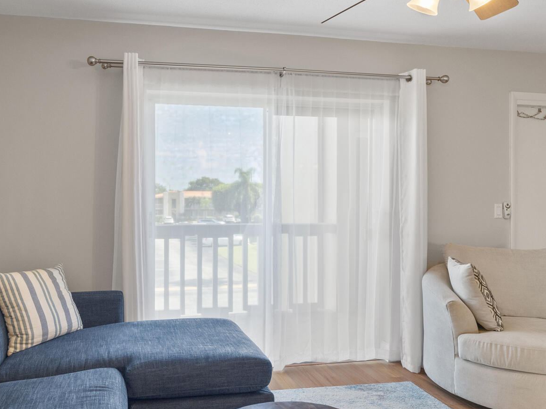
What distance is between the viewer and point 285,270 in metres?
3.53

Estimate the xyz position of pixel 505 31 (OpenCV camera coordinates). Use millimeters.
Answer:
(1640, -1246, 3805)

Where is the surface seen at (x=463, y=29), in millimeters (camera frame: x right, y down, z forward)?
(1325, -1247, 3729)

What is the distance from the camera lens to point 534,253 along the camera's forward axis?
3.72 meters

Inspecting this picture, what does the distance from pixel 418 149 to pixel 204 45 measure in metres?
1.70

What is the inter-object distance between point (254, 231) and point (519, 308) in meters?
1.87

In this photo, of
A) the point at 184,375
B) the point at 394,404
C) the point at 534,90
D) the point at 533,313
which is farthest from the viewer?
the point at 534,90

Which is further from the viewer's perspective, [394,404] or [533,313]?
[533,313]

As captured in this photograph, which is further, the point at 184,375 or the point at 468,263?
the point at 468,263

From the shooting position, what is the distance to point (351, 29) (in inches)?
144

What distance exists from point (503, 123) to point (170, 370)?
3.37m

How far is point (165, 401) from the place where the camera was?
2.19m

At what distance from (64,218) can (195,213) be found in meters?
0.88

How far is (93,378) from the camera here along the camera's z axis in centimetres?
195

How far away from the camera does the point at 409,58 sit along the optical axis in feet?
13.1

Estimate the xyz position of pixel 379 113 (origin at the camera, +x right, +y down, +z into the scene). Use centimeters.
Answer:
(76, -68, 379)

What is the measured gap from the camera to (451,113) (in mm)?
4077

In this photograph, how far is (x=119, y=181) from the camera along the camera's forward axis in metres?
3.11

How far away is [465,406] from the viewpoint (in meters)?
3.06

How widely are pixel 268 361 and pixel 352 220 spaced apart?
5.25ft

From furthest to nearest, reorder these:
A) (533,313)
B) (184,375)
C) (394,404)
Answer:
(533,313) → (394,404) → (184,375)

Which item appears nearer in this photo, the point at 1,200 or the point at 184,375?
the point at 184,375

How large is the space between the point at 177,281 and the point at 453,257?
1934mm
